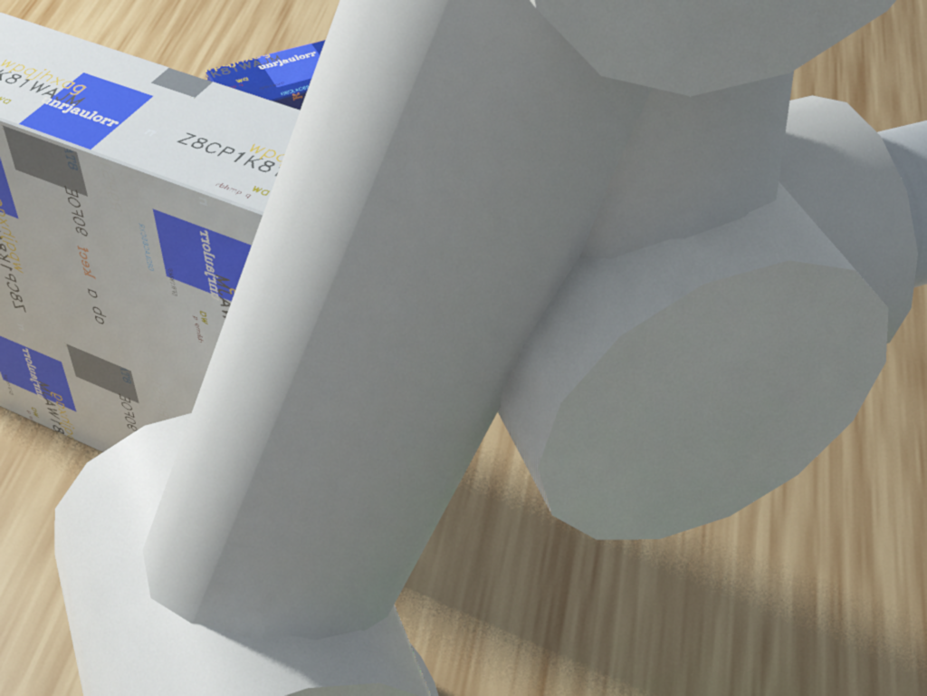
**Question:** closer one? the spot at <144, 622> / the spot at <380, 178>
**Answer:** Going with the spot at <380, 178>.

**Question:** distance from camera to the spot at <384, 565>?
**Answer:** That's 37.2 cm.

**Question:** How far does the spot at <41, 659> lie from the point of view of this shot?
**Answer:** Looks like 54.3 cm.

